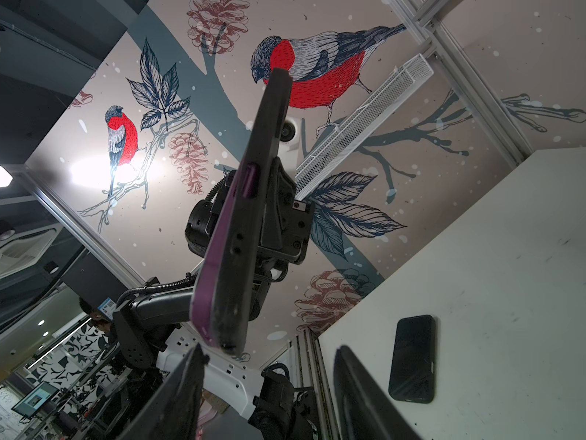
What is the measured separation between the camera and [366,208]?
73.5cm

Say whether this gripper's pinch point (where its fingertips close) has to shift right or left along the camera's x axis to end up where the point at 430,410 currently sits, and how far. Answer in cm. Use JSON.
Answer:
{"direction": "right", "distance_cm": 21.4}

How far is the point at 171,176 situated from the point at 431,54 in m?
0.750

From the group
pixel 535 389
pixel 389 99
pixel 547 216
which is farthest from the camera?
pixel 389 99

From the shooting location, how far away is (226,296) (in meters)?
0.081

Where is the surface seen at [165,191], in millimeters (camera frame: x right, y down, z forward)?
(-379, -80, 695)

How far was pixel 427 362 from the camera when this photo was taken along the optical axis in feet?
1.453

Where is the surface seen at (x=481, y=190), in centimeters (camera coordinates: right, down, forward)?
(51.2, -7.7, 73.2)

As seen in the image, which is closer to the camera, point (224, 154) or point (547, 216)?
point (547, 216)

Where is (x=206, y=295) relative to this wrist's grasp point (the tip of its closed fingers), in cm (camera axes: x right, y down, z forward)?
(-1.9, -2.5, -1.4)

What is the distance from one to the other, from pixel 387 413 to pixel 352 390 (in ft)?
0.035

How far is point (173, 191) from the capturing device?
2.286ft

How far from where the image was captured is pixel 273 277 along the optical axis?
1.159 ft

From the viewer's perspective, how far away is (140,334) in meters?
0.398

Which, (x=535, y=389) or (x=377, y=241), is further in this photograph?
(x=377, y=241)

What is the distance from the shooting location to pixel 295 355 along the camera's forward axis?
731 millimetres

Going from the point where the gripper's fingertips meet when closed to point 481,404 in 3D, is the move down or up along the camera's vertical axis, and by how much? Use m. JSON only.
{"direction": "down", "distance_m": 0.183}

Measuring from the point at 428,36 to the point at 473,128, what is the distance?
0.250 meters

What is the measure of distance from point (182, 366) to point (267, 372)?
46.7 cm

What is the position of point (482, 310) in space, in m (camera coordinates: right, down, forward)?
(0.318, 0.143, 0.454)

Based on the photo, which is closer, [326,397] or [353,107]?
[326,397]

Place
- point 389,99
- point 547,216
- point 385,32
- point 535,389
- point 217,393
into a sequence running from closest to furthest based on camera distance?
1. point 535,389
2. point 217,393
3. point 547,216
4. point 389,99
5. point 385,32

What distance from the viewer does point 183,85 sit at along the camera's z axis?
0.646 m

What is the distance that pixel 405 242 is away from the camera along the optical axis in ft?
2.475

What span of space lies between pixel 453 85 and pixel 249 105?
53.1 centimetres

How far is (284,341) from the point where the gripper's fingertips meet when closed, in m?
0.778
